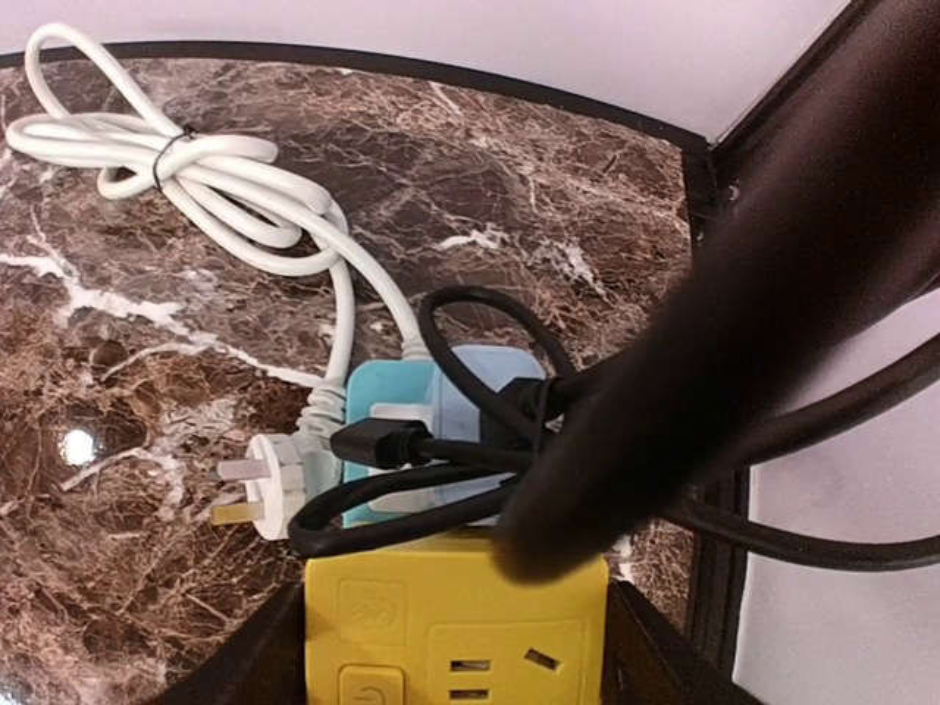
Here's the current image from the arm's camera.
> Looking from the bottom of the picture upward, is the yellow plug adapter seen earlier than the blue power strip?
yes
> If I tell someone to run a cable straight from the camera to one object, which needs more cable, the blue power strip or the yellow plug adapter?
the blue power strip
